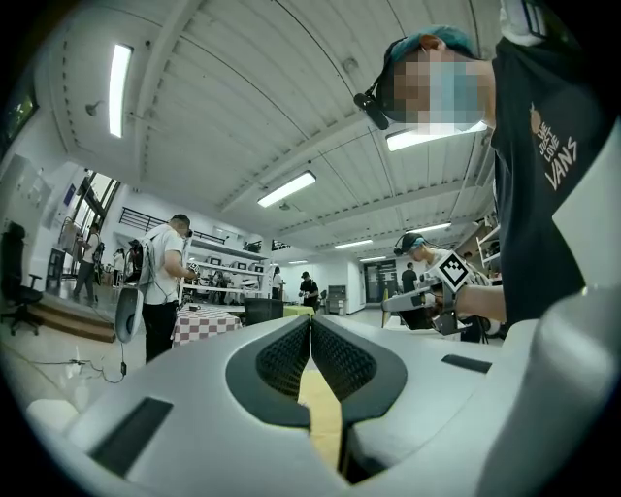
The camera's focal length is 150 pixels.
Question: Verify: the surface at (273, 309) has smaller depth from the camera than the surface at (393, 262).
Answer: Yes

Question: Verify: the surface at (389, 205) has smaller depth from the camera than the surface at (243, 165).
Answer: No

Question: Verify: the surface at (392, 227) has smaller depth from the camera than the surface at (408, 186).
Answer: No

